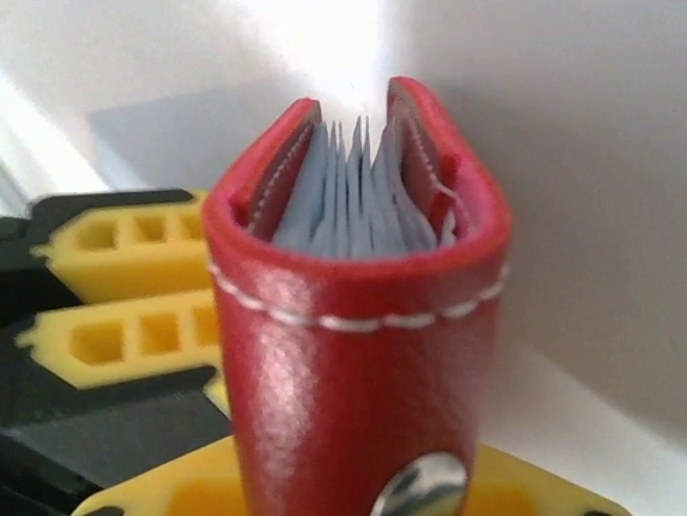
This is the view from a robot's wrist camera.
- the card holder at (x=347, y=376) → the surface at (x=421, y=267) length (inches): 0.4
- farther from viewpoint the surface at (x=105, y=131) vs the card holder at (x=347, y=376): surface at (x=105, y=131)
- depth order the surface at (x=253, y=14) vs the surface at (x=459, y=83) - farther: surface at (x=253, y=14)
